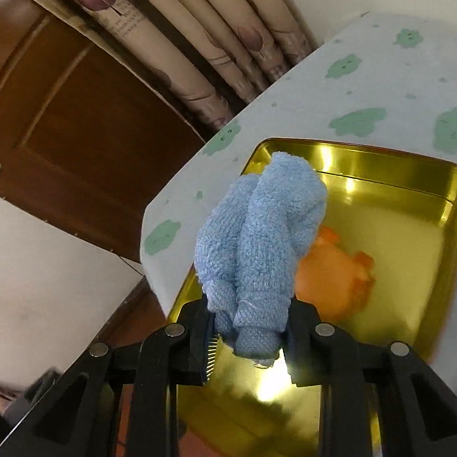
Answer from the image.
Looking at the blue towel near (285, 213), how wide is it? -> About 0.9 in, judging by the image.
